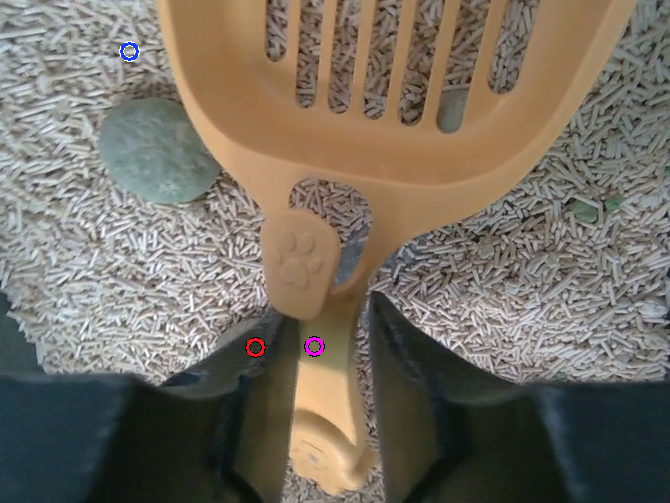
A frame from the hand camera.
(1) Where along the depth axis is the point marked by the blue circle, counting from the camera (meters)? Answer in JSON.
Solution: {"value_m": 0.120}
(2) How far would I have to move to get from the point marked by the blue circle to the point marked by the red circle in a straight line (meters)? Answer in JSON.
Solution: {"value_m": 0.095}
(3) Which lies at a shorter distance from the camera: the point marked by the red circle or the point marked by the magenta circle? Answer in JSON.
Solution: {"value": "point marked by the red circle"}
